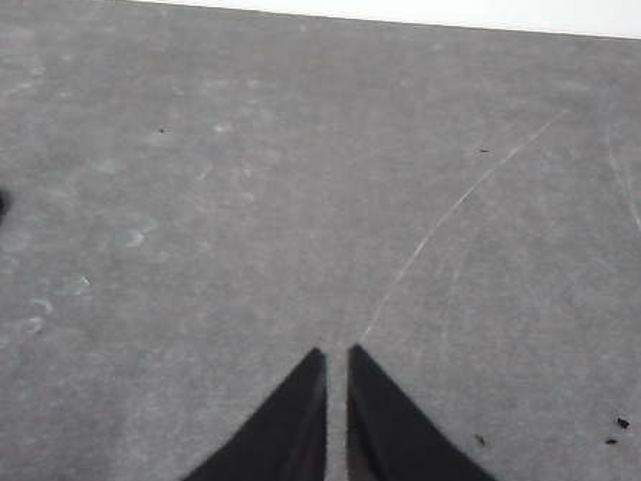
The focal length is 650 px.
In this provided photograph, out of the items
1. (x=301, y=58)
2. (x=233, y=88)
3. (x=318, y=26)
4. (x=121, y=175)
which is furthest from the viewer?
(x=318, y=26)

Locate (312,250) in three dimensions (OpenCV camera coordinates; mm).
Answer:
(-4, 5, 351)

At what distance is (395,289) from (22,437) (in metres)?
0.18

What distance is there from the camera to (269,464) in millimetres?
83

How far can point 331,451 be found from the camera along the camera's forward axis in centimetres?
25.0

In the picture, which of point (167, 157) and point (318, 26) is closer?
point (167, 157)

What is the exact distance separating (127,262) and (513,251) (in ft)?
0.69

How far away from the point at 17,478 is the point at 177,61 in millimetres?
401

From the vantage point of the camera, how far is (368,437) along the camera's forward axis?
92mm

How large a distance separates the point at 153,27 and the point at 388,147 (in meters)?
0.30

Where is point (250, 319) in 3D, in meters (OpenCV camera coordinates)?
(-0.032, 0.037, 0.304)

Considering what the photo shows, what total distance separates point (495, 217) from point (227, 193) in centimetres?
16.3

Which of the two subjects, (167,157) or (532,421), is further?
(167,157)

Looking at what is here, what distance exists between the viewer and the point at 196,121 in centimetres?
46.6

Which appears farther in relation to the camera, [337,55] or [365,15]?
[365,15]

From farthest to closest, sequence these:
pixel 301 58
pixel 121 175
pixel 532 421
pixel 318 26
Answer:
1. pixel 318 26
2. pixel 301 58
3. pixel 121 175
4. pixel 532 421

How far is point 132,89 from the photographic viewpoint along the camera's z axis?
499mm

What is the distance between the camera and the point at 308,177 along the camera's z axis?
414 millimetres

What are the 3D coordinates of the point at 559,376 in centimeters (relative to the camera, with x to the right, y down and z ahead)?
(10.6, 6.1, 29.0)

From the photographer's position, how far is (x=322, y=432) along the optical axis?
109mm

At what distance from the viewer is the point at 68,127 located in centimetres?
44.2

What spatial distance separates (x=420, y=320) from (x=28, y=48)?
430mm

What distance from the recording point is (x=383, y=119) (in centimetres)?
49.2
